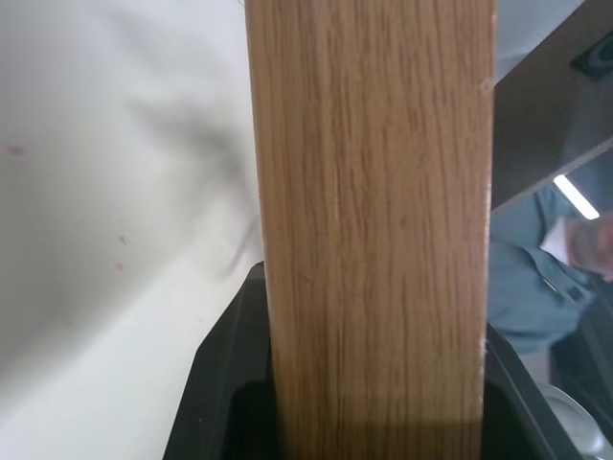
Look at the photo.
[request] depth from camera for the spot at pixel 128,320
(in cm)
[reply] 21.3 cm
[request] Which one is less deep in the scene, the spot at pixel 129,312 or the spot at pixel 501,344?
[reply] the spot at pixel 501,344
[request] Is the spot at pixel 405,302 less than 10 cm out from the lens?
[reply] yes
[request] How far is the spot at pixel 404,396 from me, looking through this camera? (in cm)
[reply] 5.5 cm
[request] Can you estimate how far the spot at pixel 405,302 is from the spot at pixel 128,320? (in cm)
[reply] 20.1 cm
